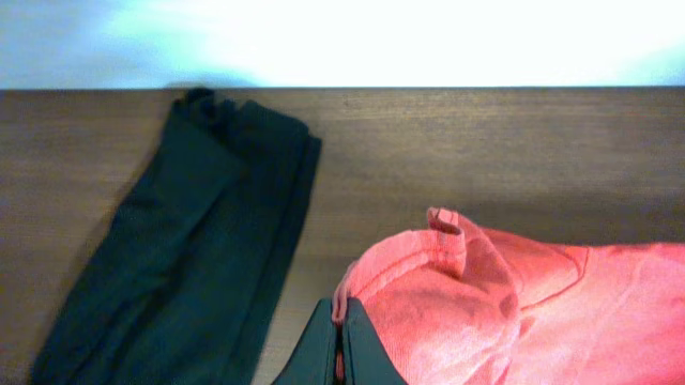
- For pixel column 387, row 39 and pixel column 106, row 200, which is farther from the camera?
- It would be pixel column 106, row 200.
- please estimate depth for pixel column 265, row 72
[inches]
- 11.6 inches.
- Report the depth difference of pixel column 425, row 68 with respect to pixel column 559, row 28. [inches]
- Pixel column 425, row 68 is farther by 2.2 inches.
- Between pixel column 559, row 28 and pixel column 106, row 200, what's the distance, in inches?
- I'd say 15.1 inches.
